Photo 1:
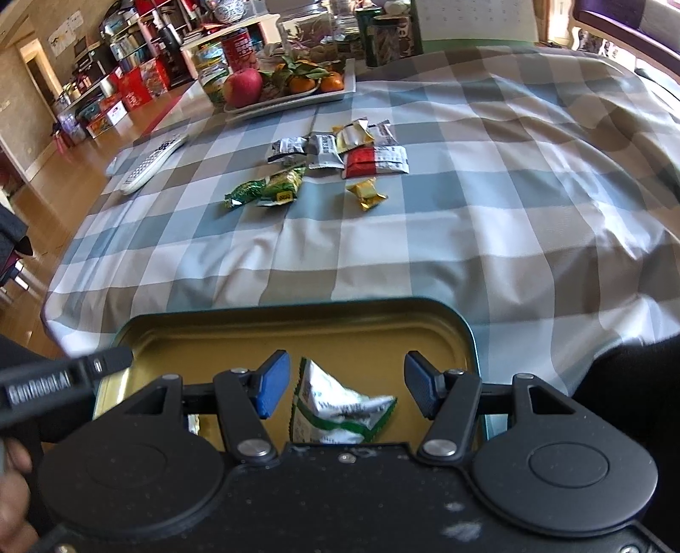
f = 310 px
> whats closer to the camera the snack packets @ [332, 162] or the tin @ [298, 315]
the tin
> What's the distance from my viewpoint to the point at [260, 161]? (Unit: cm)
about 41.7 centimetres
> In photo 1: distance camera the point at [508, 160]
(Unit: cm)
about 32.8 centimetres
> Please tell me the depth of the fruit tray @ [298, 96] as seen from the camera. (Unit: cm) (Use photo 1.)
about 47.8 centimetres
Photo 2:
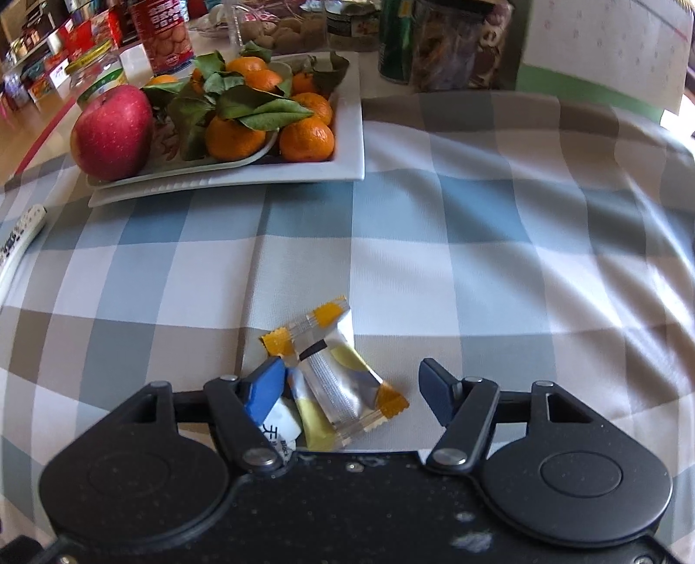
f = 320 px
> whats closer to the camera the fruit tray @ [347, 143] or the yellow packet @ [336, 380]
the yellow packet
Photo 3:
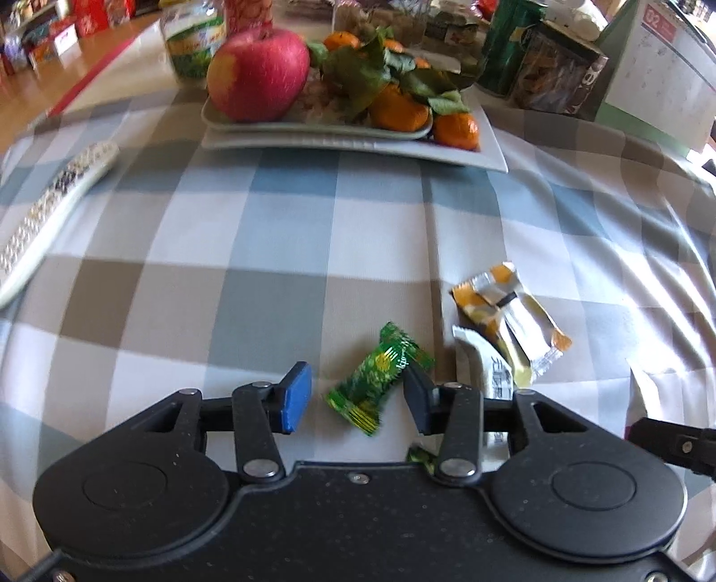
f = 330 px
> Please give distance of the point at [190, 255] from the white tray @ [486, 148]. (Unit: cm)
about 24.3 centimetres
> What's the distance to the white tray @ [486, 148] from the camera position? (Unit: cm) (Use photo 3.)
about 24.8 centimetres
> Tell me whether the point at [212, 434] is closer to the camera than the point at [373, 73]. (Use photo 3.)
yes
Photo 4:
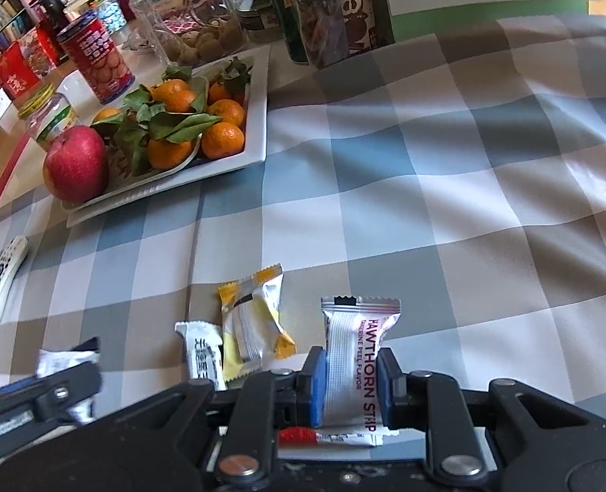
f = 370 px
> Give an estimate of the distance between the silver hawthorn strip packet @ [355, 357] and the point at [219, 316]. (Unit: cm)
about 15.4 centimetres
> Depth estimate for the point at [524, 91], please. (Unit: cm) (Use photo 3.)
about 28.4 centimetres
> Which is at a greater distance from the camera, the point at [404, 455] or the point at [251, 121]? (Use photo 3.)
the point at [251, 121]
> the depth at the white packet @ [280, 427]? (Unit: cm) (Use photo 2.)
about 13.6 centimetres
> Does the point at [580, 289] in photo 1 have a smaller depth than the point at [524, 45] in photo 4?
yes
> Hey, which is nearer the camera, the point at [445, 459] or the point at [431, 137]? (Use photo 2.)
the point at [445, 459]
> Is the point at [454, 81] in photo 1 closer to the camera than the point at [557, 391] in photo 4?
no
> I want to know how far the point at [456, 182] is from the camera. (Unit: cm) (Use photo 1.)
about 31.7 centimetres
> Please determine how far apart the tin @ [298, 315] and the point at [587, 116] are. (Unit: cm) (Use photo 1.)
about 52.0 centimetres
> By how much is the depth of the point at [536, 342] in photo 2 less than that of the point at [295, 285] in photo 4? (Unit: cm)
9.0 centimetres
